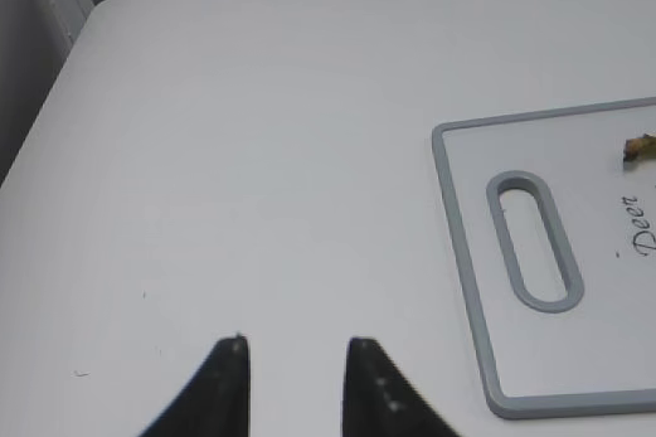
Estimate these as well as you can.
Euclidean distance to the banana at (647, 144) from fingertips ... 15.1 inches
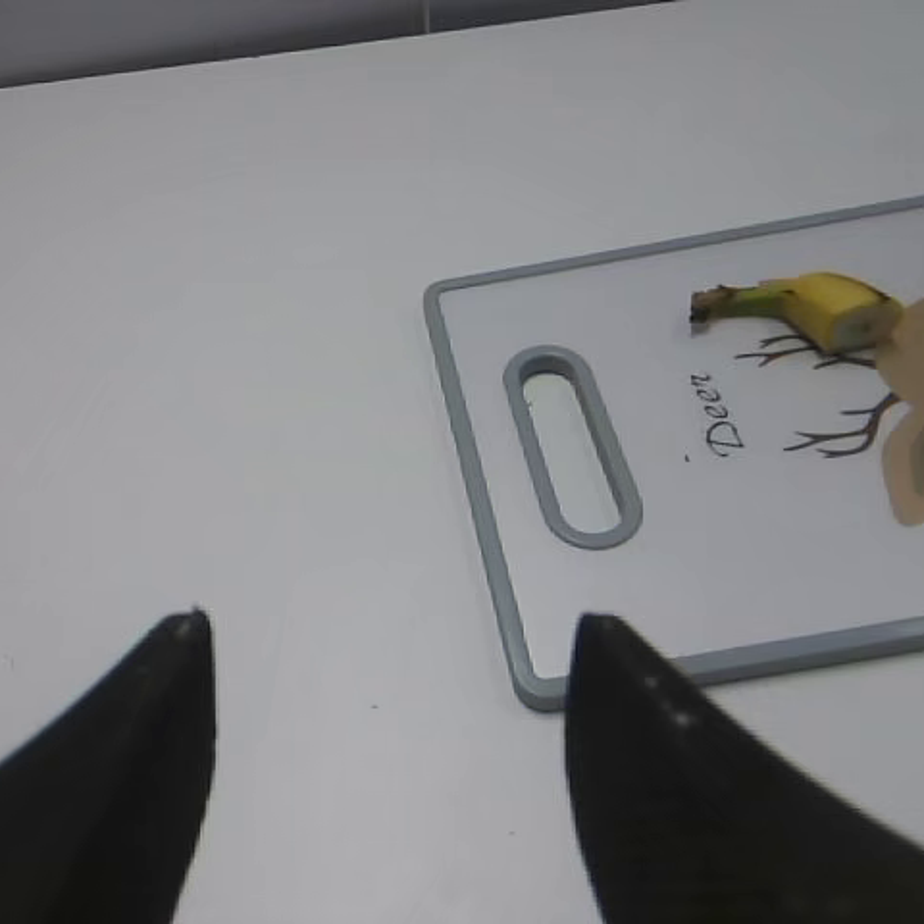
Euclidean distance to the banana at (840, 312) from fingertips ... 13.9 inches
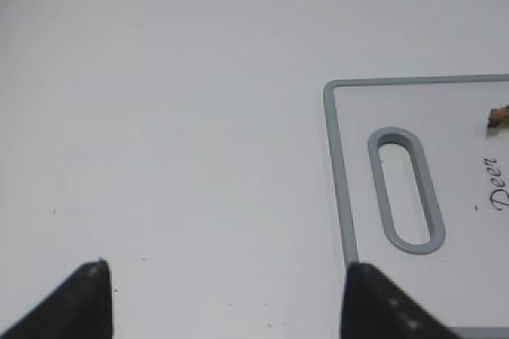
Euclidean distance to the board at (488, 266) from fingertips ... 11.6 inches
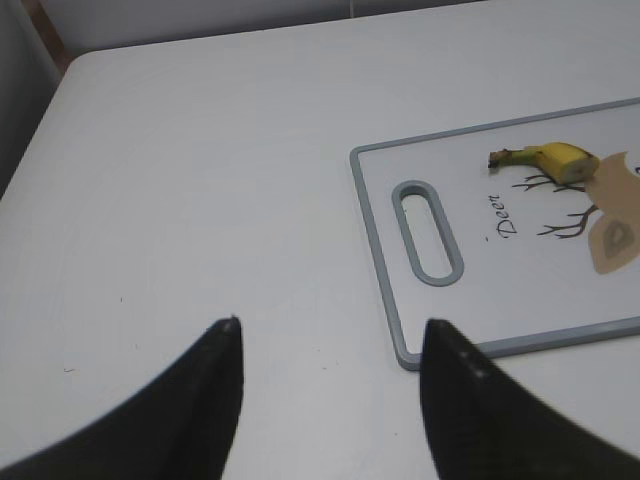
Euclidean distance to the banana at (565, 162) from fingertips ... 14.0 inches
